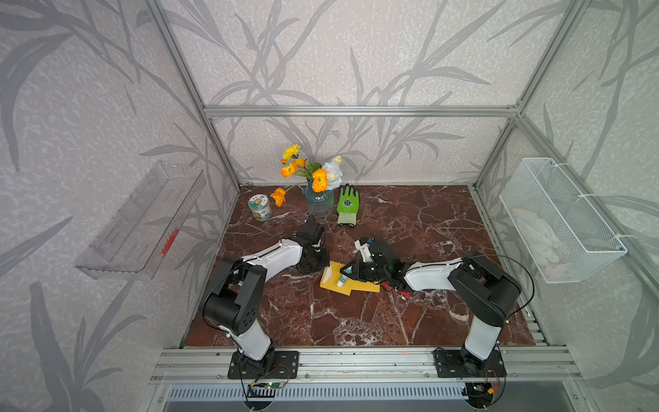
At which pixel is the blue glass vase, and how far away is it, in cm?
(313, 199), 102.9 cm
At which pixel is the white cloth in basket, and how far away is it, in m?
(542, 240), 0.776 m
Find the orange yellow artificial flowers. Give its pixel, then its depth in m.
(328, 176), 0.797 m
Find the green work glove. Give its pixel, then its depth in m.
(347, 207), 1.135 m
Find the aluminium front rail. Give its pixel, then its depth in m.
(170, 365), 0.766 m
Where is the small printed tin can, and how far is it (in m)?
(260, 207), 1.050 m
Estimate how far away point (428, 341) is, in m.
0.80
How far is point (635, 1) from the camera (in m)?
0.59
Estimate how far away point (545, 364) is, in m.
0.76
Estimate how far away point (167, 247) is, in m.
0.64
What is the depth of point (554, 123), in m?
0.83
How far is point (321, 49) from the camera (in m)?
0.82
